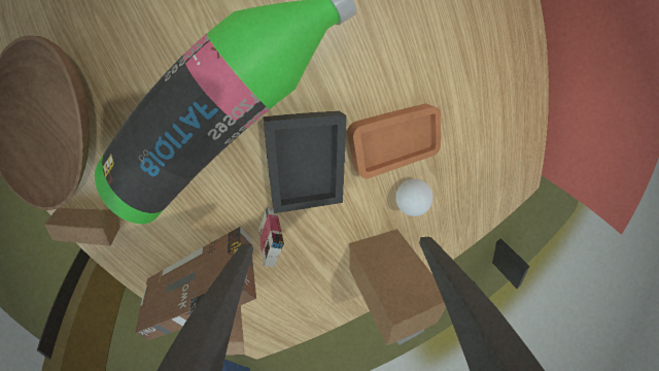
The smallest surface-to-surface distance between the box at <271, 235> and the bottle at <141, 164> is 8.0 cm.
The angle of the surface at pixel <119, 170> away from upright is 68°.
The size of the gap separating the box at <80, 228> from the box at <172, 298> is 7.5 cm.
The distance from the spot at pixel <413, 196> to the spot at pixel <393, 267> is 8.4 cm.
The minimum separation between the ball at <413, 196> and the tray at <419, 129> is 2.0 cm.
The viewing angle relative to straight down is 34°.
